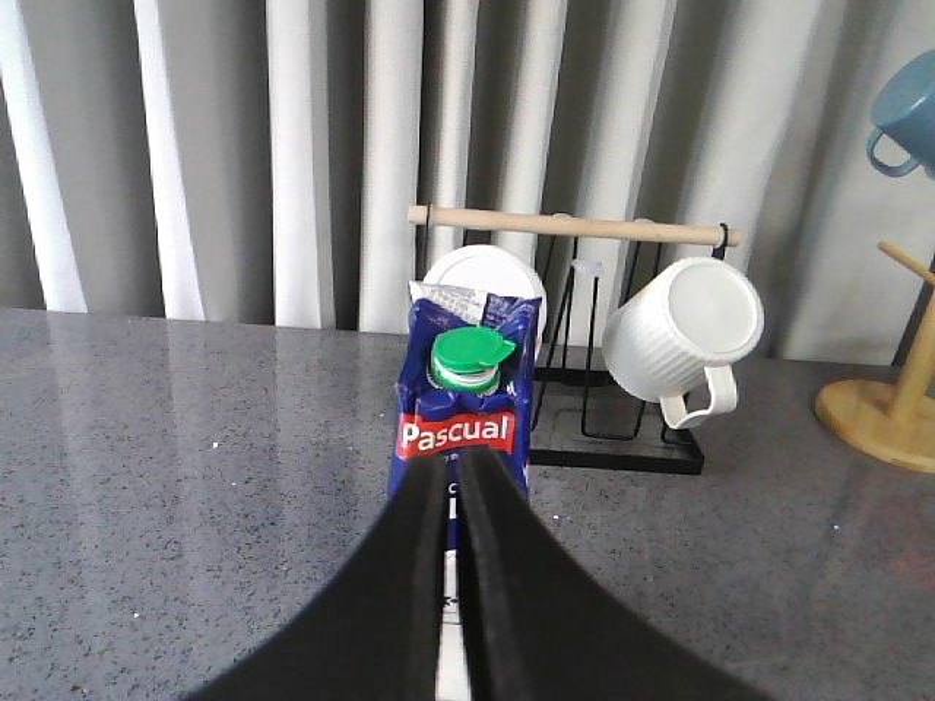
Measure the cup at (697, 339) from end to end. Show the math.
Physical size ≈ 11.5 cm
Endpoints: (633, 394), (755, 292)
Size in the image = sqrt((755 - 633)^2 + (394 - 292)^2) = 159 px
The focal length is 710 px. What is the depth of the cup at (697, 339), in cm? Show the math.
Depth = focal length * physical size / size in the image = 710 * 11.5 / 159 = 51.4 cm
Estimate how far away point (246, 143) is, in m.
0.660
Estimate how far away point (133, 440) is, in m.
0.533
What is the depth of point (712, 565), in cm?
46.8
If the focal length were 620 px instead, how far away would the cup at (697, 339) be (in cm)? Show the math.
Depth = focal length * physical size / size in the image = 620 * 11.5 / 159 = 44.8 cm
